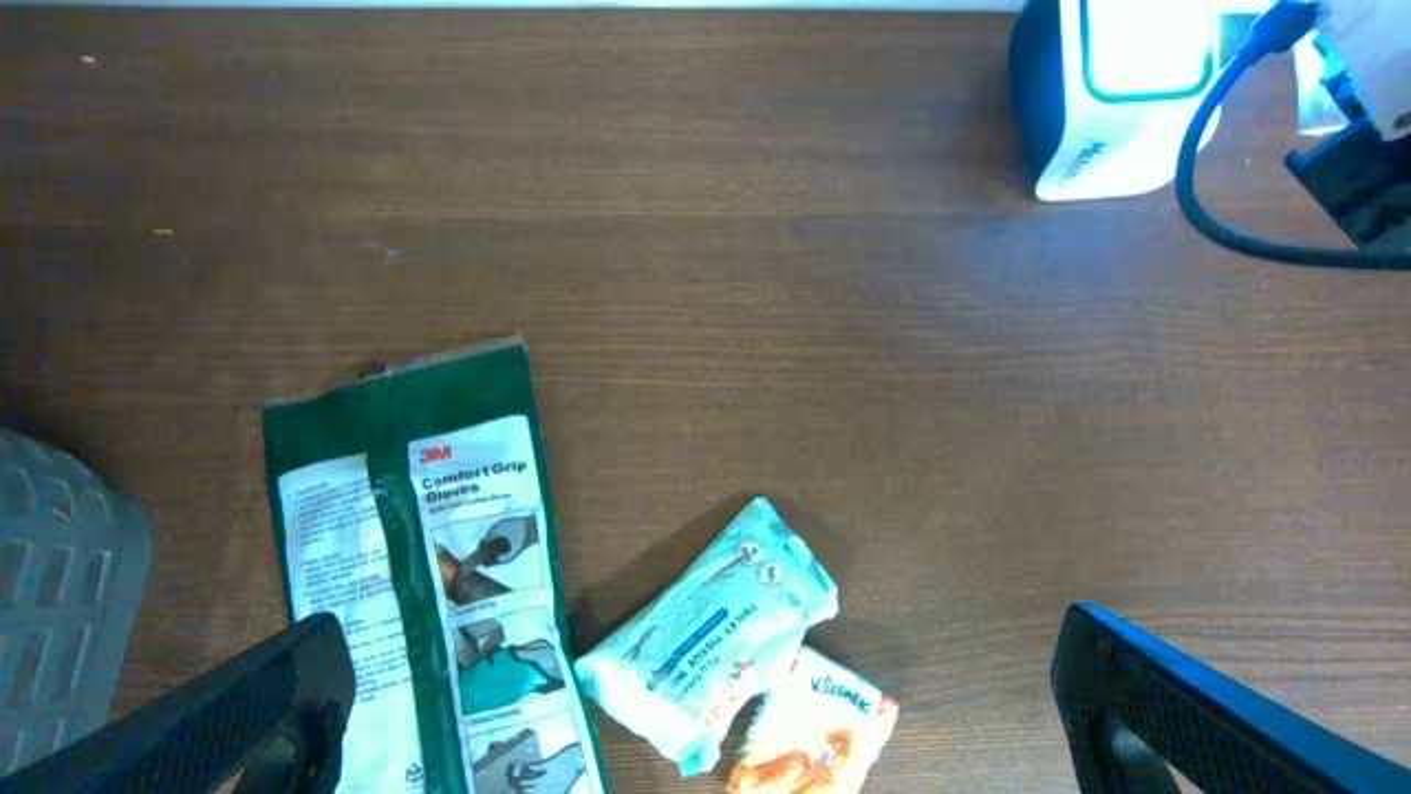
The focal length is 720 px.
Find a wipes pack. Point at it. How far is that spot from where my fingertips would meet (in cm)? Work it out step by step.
Where the fingertips would meet: at (701, 651), depth ≈ 9.5 cm
Wipes pack: at (702, 651), depth ≈ 31.9 cm
Forward = object depth − fingertip depth = 31.9 − 9.5 = 22.4 cm
Right of the fingertips ≈ -0.2 cm
Down from the fingertips ≈ 7.9 cm
Straight-line distance = √(forward² + right² + down²) = √(22.4² + (-0.2)² + 7.9²) = 23.8 cm
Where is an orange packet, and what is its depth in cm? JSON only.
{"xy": [821, 731], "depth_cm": 32.5}
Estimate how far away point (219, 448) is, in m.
0.364
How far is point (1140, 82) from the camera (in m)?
0.377
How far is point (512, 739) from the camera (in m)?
0.313
